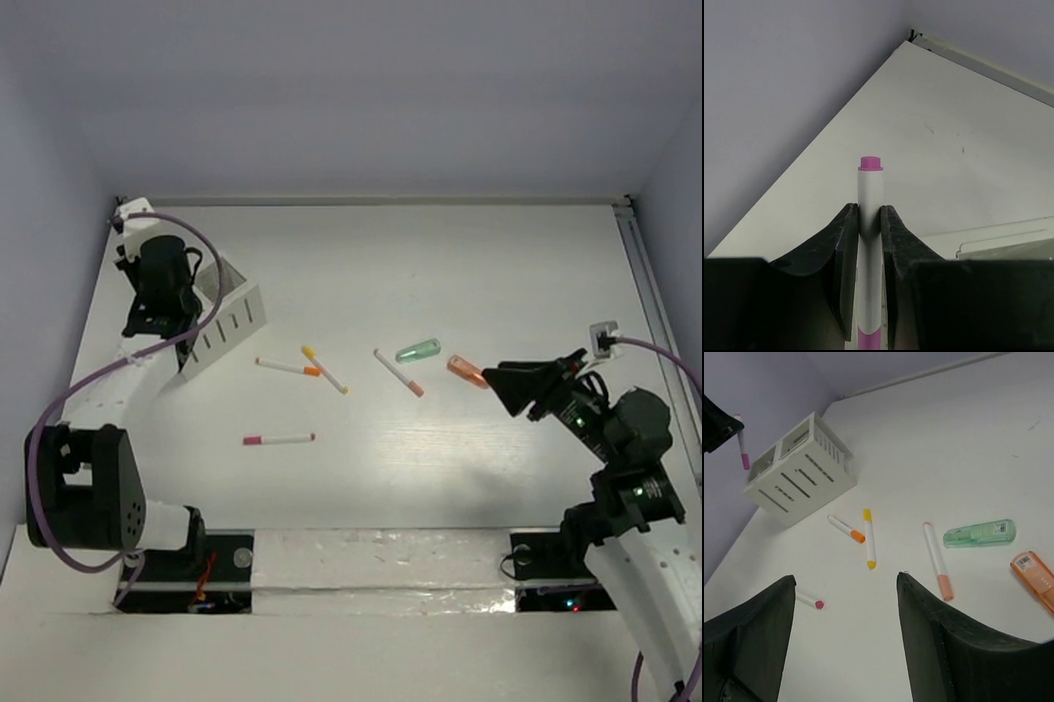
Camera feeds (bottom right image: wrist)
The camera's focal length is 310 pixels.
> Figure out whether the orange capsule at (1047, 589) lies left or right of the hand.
right
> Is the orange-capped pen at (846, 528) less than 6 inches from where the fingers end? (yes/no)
no
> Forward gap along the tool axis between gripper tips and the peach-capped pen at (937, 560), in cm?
14.8
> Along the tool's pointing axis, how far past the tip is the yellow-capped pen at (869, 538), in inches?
9.2
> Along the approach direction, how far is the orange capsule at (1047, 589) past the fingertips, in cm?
6.6
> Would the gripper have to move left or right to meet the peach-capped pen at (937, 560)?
right
